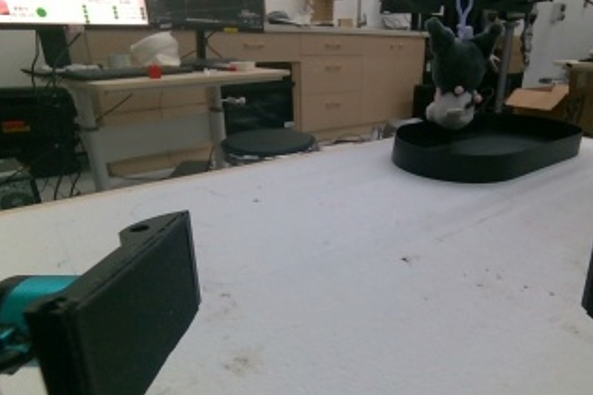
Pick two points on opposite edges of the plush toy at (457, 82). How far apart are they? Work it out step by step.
Physical size ~ 11.2 cm
Opposite edges: (453, 128), (462, 39)
Size in the image = sqrt((462 - 453)**2 + (128 - 39)**2) = 89 px
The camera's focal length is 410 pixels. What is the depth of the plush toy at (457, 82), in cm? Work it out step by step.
Distance from the camera = focal length * physical size / size in the image = 410 * 11.2 / 89 = 51.6 cm
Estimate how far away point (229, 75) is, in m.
1.485
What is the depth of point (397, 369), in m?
0.180
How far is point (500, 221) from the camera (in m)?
0.330
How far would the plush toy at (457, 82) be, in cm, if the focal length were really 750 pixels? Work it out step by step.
Distance from the camera = focal length * physical size / size in the image = 750 * 11.2 / 89 = 94.4 cm
